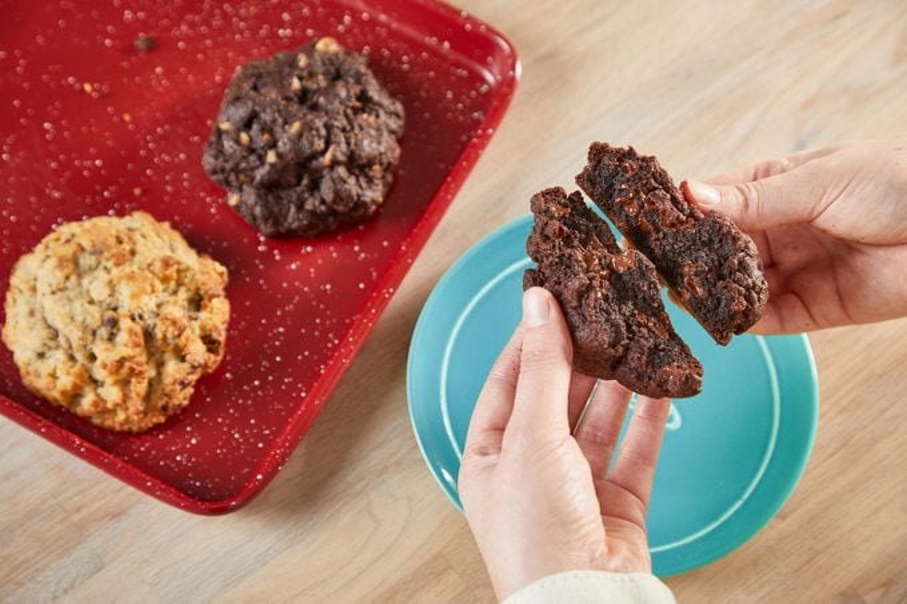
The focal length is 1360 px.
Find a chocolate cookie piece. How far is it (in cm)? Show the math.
Location: (608, 300)
Opposite edges: (534, 196), (675, 396)
Span in the image = √((675 - 534)² + (396 - 196)²) = 245 px
Real span ≈ 8.7 cm
Distance = focal length · real span / span in the image = 1360 · 8.7 / 245 = 48.3 cm
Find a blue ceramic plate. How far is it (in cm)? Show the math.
Location: (699, 440)
Opposite edges: (419, 328), (799, 472)
Span in the image = √((799 - 419)² + (472 - 328)²) = 406 px
Real span ≈ 17.5 cm
Distance = focal length · real span / span in the image = 1360 · 17.5 / 406 = 58.6 cm
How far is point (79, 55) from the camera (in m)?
0.654
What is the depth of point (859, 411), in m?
0.607
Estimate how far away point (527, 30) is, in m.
0.677
